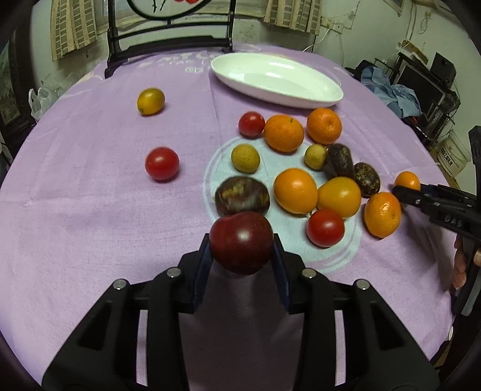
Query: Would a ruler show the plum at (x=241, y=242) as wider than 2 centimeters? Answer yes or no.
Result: Yes.
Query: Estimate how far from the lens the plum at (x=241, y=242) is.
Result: Depth: 3.7 inches.
